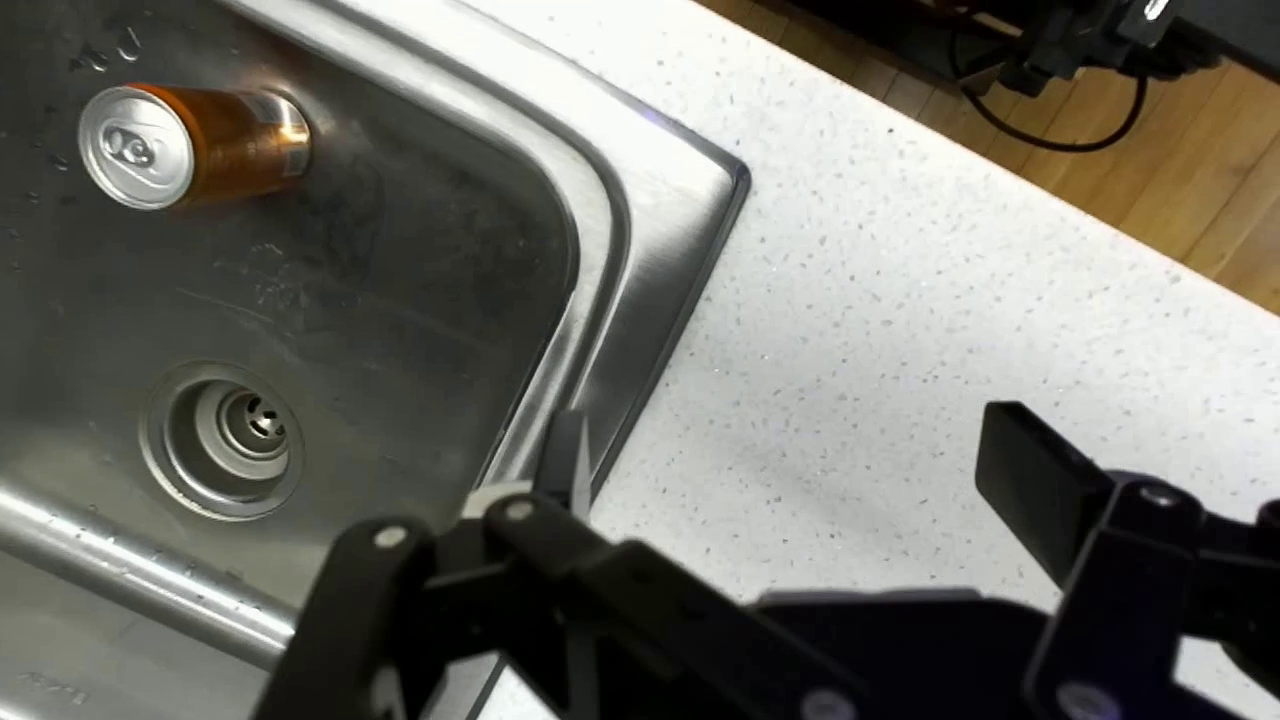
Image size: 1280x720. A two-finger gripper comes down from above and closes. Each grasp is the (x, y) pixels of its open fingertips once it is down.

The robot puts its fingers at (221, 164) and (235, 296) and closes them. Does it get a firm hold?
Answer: No

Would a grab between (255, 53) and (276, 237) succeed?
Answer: No

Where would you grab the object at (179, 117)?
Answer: [[159, 63], [200, 223]]

